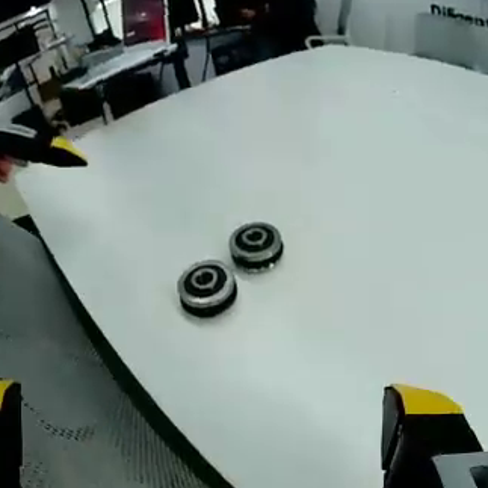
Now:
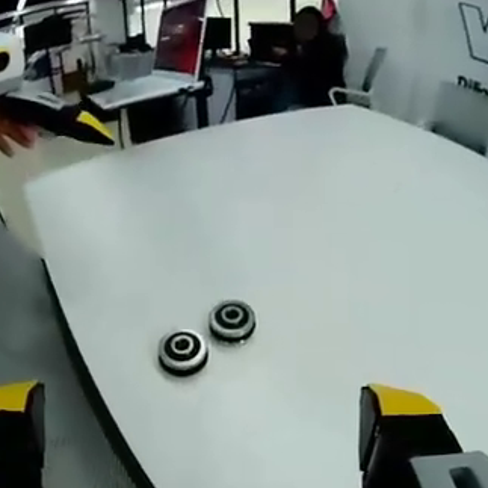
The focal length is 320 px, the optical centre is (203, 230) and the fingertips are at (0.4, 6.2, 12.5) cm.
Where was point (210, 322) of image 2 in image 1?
[232, 249]
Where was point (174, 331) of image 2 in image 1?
[193, 266]
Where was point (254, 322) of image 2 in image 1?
[281, 242]
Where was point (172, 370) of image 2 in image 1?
[197, 310]
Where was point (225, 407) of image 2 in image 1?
[259, 345]
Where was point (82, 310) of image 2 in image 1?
[88, 277]
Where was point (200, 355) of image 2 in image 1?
[226, 287]
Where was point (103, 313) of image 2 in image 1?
[110, 274]
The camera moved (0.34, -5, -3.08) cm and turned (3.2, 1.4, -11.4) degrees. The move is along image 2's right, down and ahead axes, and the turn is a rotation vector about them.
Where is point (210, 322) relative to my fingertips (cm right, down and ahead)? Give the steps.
Match in image 1: (232, 249)
Lens distortion: small
Corrected for the turn = (232, 249) rotated by (-3.2, -1.4, 11.4) degrees = (218, 271)
Parallax in y = 271 - 322 = -51 px
Pixels from centre = 271 - 230 = 41 px
Depth = (focal length × move down - pixels from centre × move ahead) / parallax = (320 × (-5) - 41 × (-3.08)) / (-51) = (-1600 - (-126.28)) / (-51) = -1473.72 / (-51) = 28.9 cm
Right of the camera ≈ 0.7 cm
Down from the camera ≈ 8.6 cm
Offset = (right, down, depth) - fingertips = (0.7, 8.6, 28.9) - (0.4, 6.2, 12.5) = (0.3, 2.4, 16.4) cm
Is that point where the fingertips would close? no
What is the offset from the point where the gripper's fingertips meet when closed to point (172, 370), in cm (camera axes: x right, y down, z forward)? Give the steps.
Match in image 1: (197, 310)
Lens distortion: too large to triangulate
Depth by eye ≈ 25.1 cm
Right of the camera ≈ -2.5 cm
Down from the camera ≈ 11.9 cm
Offset = (right, down, depth) - fingertips = (-2.5, 11.9, 25.1) - (0.4, 6.2, 12.5) = (-2.9, 5.7, 12.6) cm
Is that point where the fingertips would close? no
